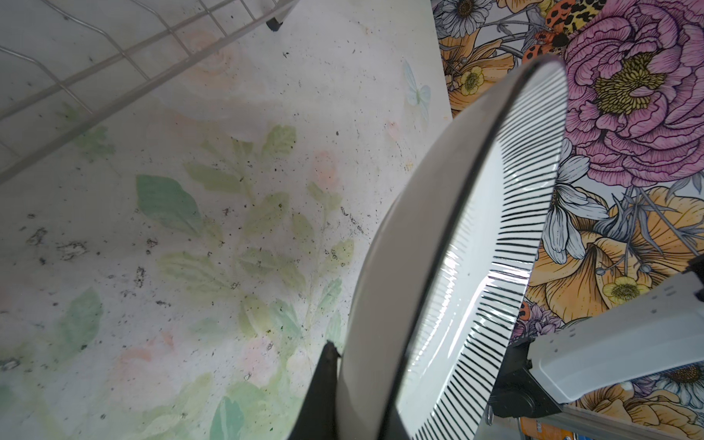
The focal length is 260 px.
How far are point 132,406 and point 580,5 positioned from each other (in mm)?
866

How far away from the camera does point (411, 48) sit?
1.673 ft

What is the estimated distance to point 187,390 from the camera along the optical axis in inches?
7.27

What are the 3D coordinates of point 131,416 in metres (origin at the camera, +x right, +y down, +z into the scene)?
(-0.136, 0.113, 0.162)

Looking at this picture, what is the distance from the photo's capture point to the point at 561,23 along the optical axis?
0.537m

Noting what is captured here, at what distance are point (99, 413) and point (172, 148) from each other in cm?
16.0

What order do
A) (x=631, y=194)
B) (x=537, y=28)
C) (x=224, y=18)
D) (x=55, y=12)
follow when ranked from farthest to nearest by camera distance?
(x=537, y=28) > (x=631, y=194) > (x=224, y=18) > (x=55, y=12)

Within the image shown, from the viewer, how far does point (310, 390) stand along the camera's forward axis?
2.88 inches

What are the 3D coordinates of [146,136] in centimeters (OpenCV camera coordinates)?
(-14.6, -5.6, 18.1)

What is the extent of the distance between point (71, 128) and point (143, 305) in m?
0.111

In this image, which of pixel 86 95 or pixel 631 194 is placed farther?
pixel 631 194

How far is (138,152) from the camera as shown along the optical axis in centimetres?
17.7

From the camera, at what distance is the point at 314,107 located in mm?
301

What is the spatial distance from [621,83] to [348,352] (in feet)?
2.384

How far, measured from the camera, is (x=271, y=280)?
0.239m

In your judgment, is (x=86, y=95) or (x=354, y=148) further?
(x=354, y=148)

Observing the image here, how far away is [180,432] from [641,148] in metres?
0.780

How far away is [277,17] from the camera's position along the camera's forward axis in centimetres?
26.3

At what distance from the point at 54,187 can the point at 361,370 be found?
199mm

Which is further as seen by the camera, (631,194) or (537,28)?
(537,28)

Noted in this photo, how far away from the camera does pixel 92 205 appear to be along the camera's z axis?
158 mm

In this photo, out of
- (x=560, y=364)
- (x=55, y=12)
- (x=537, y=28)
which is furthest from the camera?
(x=537, y=28)

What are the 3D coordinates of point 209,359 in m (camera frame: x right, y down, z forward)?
(-0.106, 0.097, 0.196)
